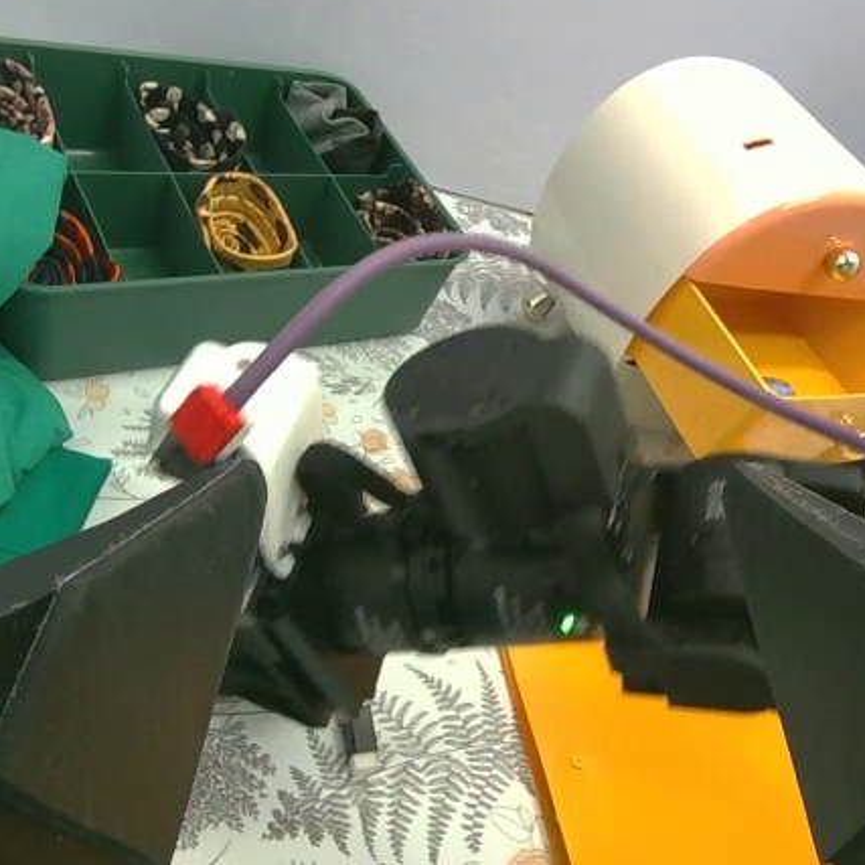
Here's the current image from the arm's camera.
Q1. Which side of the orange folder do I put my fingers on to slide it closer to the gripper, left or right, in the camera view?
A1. right

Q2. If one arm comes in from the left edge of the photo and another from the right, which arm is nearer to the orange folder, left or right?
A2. right

